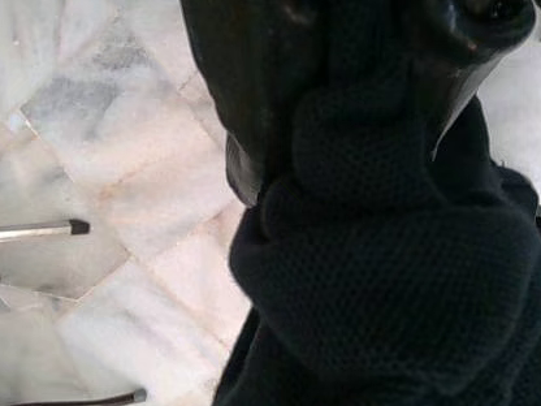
range to the surface at x=142, y=83 - 33 in.
distance from the surface at x=187, y=353 to the surface at x=142, y=83 - 19 in.
the surface at x=117, y=39 distance from lens - 33 in.
the surface at x=510, y=80 distance from viewpoint - 28 in.
